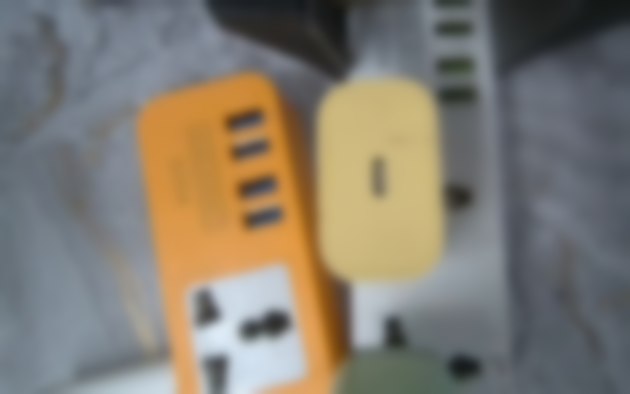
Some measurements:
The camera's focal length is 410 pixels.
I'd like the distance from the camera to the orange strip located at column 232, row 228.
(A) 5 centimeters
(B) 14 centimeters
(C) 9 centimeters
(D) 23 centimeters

B

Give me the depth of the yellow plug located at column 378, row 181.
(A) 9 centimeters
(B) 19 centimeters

A

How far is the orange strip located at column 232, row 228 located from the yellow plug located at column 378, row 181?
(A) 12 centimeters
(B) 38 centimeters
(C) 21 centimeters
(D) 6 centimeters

D

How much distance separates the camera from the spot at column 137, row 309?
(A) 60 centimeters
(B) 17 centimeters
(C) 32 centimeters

B

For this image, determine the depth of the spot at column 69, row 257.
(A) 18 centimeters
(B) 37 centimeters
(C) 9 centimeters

A

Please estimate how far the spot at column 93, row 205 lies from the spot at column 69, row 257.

2 centimeters.

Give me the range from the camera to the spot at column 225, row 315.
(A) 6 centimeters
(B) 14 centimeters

B

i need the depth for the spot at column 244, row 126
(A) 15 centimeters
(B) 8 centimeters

A

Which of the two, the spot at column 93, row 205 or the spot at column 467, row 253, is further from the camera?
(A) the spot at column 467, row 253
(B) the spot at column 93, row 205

B

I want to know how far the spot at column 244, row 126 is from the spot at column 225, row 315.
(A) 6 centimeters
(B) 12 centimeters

A

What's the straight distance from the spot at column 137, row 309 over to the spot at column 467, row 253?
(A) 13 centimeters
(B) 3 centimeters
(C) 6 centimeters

A

